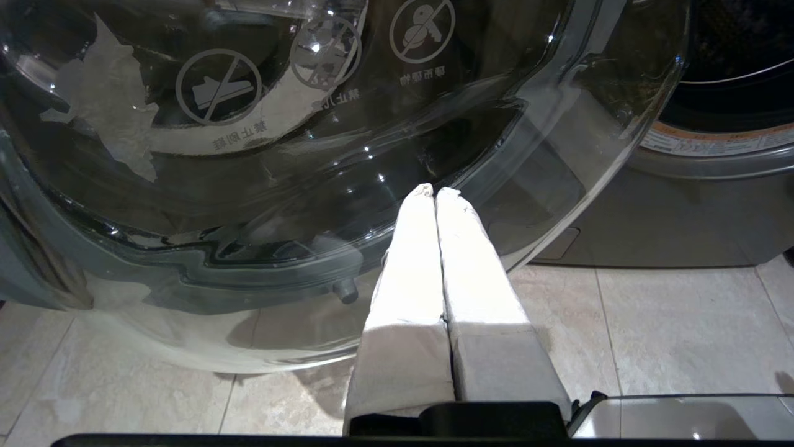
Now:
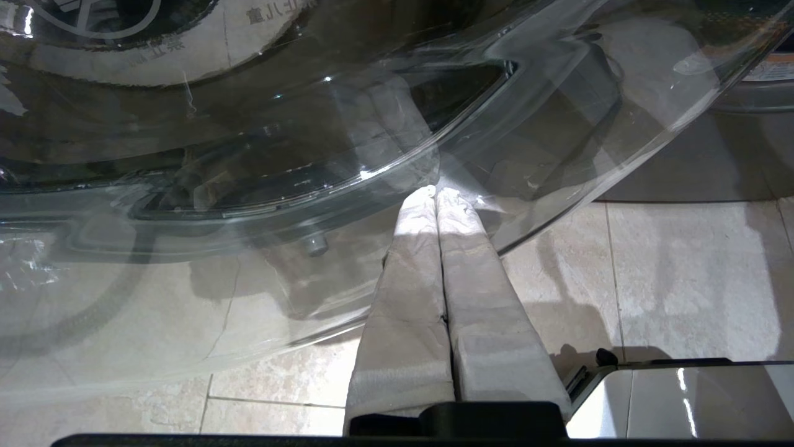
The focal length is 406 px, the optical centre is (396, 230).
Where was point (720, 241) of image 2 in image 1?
[707, 304]
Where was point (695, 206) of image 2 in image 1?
[679, 272]
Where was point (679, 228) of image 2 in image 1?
[667, 292]
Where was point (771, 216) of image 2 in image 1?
[751, 281]
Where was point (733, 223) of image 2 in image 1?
[717, 288]
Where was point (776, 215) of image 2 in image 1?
[756, 281]
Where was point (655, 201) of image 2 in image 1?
[641, 267]
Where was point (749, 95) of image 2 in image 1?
[699, 167]
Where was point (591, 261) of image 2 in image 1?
[586, 322]
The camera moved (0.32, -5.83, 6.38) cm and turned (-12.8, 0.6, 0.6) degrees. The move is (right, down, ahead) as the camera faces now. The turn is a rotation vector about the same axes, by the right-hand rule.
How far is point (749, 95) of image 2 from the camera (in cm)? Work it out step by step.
Match in image 1: (699, 167)
Lens distortion: small
Without the rotation = (699, 167) rotated by (12.8, -0.6, -0.6) degrees = (710, 67)
Disparity in x = 710 - 749 = -39 px
Pixels from centre = 710 - 396 = 314 px
Depth = (focal length * move right - pixels from centre * move ahead) / disparity = (406 * 0.32 - 314 * 6.38) / (-39) = (129.92 - 2003.32) / (-39) = -1873.4 / (-39) = 48.0 cm
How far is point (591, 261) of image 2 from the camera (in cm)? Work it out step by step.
Match in image 1: (586, 322)
Lens distortion: small
Without the rotation = (586, 322) rotated by (12.8, -0.6, -0.6) degrees = (577, 228)
Disparity in y = 228 - 261 = -33 px
Pixels from centre = 228 - 230 = -2 px
Depth = (focal length * move down - pixels from centre * move ahead) / disparity = (406 * (-5.83) - (-2) * 6.38) / (-33) = (-2366.98 - (-12.76)) / (-33) = -2354.22 / (-33) = 71.3 cm
